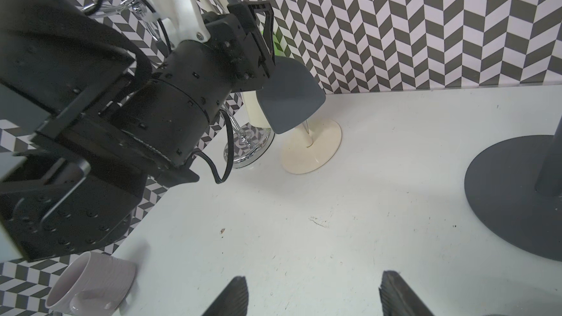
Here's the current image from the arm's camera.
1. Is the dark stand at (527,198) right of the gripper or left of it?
right
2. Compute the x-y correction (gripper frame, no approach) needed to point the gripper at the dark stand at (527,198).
0.238 meters right, 0.049 meters down
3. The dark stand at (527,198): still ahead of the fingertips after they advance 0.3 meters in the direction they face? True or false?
false
